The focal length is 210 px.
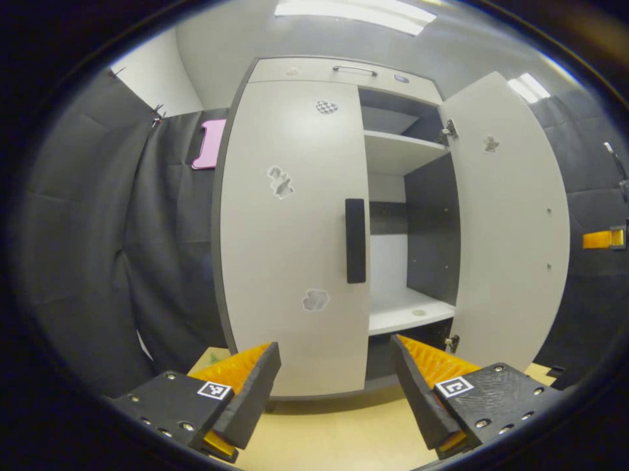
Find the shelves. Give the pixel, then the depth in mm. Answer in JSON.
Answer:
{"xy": [401, 311], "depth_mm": 480}

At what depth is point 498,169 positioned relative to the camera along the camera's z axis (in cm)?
26.6

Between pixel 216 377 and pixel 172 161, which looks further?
pixel 172 161

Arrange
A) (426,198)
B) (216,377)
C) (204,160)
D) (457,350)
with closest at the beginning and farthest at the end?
(216,377)
(457,350)
(426,198)
(204,160)

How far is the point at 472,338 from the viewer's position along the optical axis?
0.331 metres

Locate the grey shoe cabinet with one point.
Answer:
[290, 69]

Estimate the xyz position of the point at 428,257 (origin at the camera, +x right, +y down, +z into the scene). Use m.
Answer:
(0.342, 0.075, 0.558)

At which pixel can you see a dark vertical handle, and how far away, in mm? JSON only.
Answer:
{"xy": [356, 241], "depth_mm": 328}

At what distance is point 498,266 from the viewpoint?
287 mm

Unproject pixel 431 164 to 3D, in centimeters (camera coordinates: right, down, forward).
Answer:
(32.7, -23.2, 49.4)

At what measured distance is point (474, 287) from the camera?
0.356 m

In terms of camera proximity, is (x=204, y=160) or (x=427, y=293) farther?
(x=204, y=160)

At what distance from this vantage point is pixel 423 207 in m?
0.564

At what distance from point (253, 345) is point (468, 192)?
59.0cm

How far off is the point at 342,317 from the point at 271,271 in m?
0.166

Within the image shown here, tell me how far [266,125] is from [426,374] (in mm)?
455

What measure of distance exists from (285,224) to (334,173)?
0.135 metres

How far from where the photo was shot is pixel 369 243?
347 mm

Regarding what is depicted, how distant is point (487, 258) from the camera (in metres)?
0.322

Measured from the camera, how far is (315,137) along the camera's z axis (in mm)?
357
